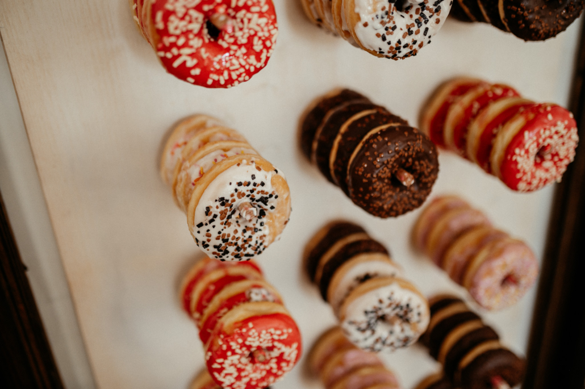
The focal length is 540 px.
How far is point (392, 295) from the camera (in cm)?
49.2
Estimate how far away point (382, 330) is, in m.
0.510
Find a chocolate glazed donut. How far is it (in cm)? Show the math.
Position in the image: (385, 168)
Edges: (358, 206), (425, 137)
Apparent size = sqrt((425 - 358)**2 + (206 - 137)**2) = 96 px
Physical size ~ 8.0 cm
Depth = focal length * physical size / apparent size = 540 * 8.0 / 96 = 45.0 cm
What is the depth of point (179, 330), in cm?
56.4
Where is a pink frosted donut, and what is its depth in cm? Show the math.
Position in the image: (534, 147)
Edges: (502, 181), (569, 112)
Apparent size = sqrt((569 - 502)**2 + (181 - 112)**2) = 96 px
Physical size ~ 8.5 cm
Depth = focal length * physical size / apparent size = 540 * 8.5 / 96 = 47.8 cm
